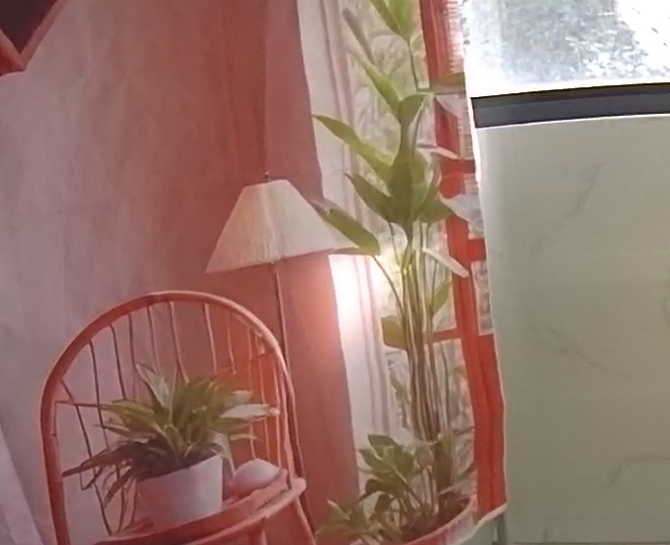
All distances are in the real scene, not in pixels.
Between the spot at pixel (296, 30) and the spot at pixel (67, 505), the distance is 79 centimeters.
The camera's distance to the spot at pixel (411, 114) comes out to 131 centimeters.
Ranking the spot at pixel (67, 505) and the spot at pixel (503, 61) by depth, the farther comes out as the spot at pixel (503, 61).
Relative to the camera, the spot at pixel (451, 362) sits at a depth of 138 centimeters.
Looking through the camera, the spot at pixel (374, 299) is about 126 centimeters away.
